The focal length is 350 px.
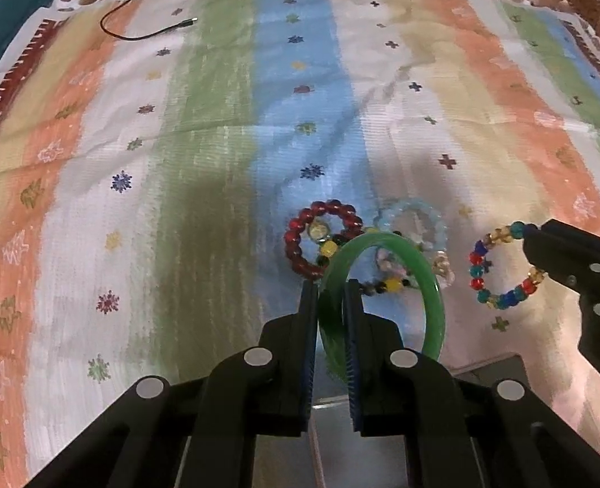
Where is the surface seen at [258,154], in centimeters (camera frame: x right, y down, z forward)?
(-4.1, -8.6, 32.9)

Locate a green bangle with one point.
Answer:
(427, 293)

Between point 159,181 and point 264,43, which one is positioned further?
point 264,43

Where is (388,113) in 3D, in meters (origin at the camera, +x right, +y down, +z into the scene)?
(0.096, -0.143, 0.353)

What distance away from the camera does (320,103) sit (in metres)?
0.361

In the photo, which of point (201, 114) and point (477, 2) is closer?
point (201, 114)

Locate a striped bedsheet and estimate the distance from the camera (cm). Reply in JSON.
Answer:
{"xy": [210, 117], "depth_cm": 35.2}

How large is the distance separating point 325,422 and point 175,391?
0.421ft

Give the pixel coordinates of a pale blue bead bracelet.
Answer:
(416, 219)

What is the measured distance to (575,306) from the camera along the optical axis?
25.4cm

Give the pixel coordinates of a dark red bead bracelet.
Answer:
(320, 230)

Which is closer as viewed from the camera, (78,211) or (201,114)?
(78,211)

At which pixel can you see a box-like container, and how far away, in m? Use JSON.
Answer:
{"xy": [368, 467], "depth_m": 0.160}

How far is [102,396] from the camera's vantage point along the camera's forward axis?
0.220m

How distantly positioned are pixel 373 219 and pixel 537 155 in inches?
9.37

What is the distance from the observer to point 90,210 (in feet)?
0.957

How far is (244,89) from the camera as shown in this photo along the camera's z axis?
37.2 centimetres

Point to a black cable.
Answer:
(185, 24)

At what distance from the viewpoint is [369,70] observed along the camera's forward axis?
0.393 metres

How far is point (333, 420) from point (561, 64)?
2.275 feet

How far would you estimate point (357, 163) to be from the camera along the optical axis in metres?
0.326

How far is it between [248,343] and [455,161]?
0.267 metres

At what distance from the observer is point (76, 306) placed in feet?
0.833
